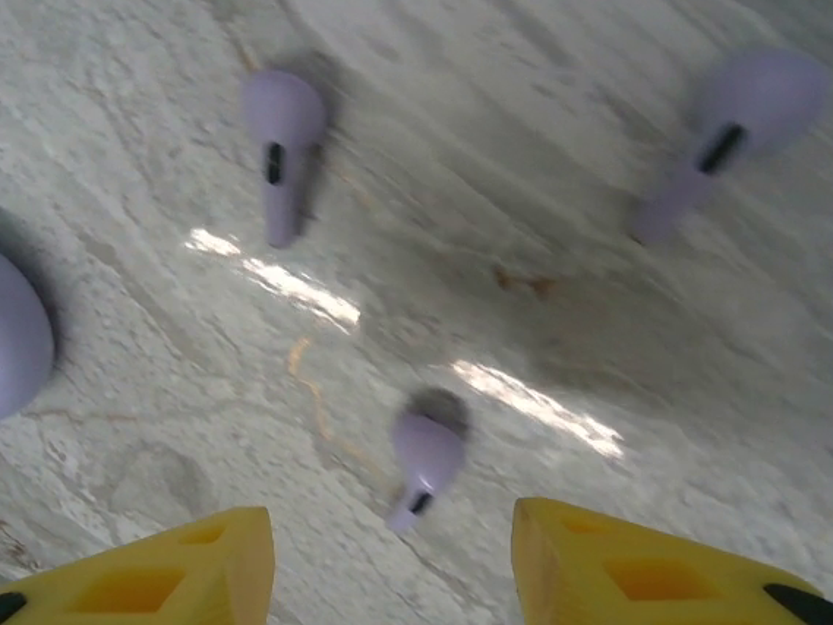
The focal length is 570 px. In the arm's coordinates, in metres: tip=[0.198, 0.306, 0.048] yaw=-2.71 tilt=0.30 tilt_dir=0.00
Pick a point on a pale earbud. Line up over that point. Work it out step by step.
Pale earbud: at (766, 95)
Where the gripper would land: (425, 446)
Gap right in the picture ≈ 0.051 m
Gap up in the picture ≈ 0.066 m
Picture right, in the arm's axes = (cos(yaw), sin(yaw)) = (cos(-2.71), sin(-2.71)) = (-0.908, -0.418)
Picture up, in the arm's axes = (-sin(yaw), cos(yaw)) = (0.418, -0.908)
Move = gap right * picture right + gap up * picture up = 0.051 * (-0.908, -0.418) + 0.066 * (0.418, -0.908) = (-0.019, -0.081) m
Target = tip + move = (0.198, 0.306) + (-0.019, -0.081) = (0.179, 0.225) m
Length of the move = sqrt((-0.019)^2 + (-0.081)^2) = 0.083 m
Lined up to begin with (within 0.02 m)? 0.083 >= 0.02, so no
